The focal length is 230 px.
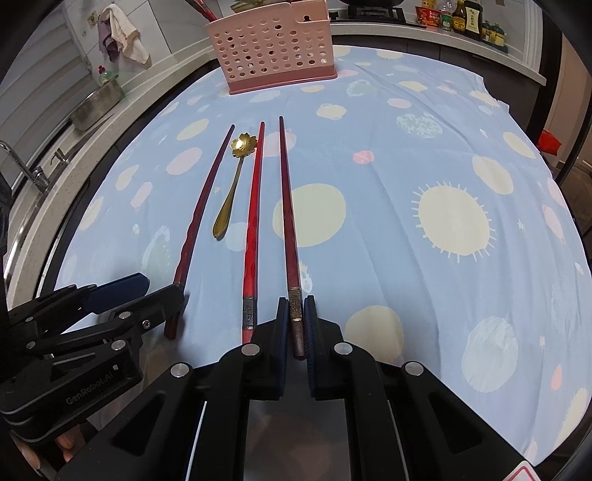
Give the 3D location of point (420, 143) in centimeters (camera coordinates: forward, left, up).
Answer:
(17.7, -11.6, 9.9)

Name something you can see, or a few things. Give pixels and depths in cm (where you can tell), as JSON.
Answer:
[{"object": "metal basin", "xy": [98, 103]}, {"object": "bright red chopstick", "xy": [252, 218], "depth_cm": 16.3}, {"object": "spoon", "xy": [231, 188], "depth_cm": 18.5}, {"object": "tap", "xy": [22, 166]}]

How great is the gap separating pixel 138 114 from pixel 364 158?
0.523 meters

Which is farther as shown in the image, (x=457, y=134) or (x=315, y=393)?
(x=457, y=134)

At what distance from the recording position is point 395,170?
16.4cm

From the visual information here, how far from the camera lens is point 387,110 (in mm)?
212

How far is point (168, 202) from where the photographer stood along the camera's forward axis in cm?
19.7

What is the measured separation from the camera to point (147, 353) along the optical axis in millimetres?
125

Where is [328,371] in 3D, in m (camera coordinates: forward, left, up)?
(0.071, -0.011, -0.042)

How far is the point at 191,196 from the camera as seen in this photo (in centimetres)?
19.3

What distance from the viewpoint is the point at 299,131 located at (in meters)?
0.211

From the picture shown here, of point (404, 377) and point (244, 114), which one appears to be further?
point (244, 114)

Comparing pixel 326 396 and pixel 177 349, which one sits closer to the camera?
pixel 326 396

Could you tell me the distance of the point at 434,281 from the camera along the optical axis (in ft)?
0.386

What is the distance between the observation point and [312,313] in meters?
0.105

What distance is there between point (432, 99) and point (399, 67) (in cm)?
15.0

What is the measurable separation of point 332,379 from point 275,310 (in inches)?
2.59

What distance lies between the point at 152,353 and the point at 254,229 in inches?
4.61
